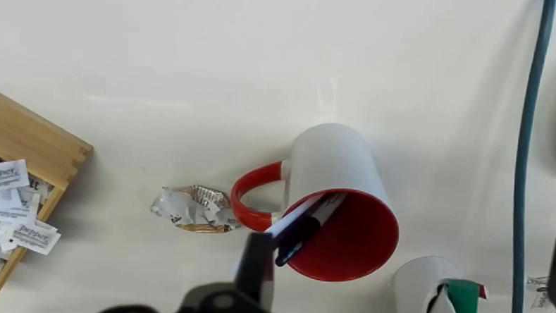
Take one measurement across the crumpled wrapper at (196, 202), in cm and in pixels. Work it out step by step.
Real size ≈ 4.4 cm
Opposite edges: (196, 185), (196, 232)
Size in pixels = 232 − 185 = 47 px
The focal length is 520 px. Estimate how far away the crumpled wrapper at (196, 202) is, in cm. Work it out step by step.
Distance from the camera = focal length × real size ÷ size in pixels = 520 × 4.4 ÷ 47 = 48.7 cm
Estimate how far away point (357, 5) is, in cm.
38.8
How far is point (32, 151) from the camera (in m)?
0.403
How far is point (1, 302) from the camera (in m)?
0.571
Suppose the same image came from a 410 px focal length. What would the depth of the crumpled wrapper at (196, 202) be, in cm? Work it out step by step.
Distance from the camera = focal length × real size ÷ size in pixels = 410 × 4.4 ÷ 47 = 38.4 cm
